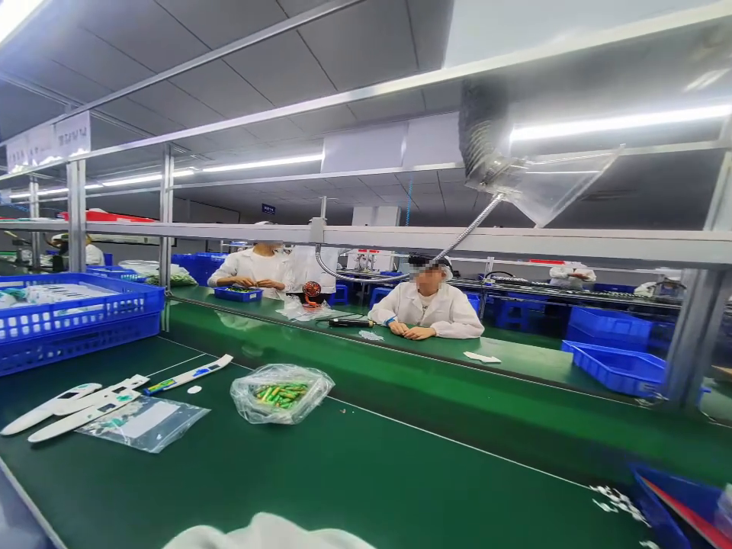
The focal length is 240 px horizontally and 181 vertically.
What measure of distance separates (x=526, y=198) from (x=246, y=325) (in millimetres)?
1891

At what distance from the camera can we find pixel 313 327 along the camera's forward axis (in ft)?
3.254

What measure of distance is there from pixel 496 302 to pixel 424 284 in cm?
330.7

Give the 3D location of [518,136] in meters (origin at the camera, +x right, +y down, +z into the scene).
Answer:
(0.418, -0.507, 0.682)

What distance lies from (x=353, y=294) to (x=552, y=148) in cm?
481.4

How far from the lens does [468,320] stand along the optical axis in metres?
1.098

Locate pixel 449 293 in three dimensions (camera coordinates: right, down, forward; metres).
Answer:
(0.403, 0.123, 1.190)

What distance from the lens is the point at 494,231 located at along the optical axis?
0.426m

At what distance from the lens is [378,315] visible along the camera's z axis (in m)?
1.134

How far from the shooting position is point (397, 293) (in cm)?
127.8

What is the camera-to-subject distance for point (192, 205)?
19.528 ft

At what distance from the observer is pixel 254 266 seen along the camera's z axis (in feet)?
5.095

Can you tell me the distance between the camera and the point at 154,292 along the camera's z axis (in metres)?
0.705

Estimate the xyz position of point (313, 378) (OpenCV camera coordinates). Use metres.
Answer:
(-0.107, 0.276, 0.467)

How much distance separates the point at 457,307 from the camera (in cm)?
114.3
